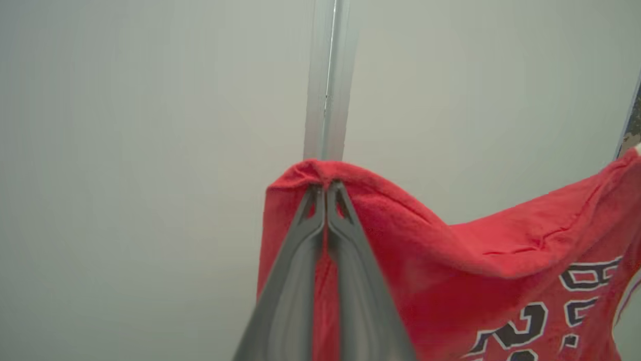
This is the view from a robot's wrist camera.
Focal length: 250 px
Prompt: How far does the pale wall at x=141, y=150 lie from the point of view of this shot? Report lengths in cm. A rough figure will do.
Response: 32 centimetres.

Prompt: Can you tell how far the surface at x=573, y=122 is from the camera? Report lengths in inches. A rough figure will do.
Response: 24 inches.

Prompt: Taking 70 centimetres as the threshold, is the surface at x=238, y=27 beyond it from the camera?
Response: No.

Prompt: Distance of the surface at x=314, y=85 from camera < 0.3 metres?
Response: No.

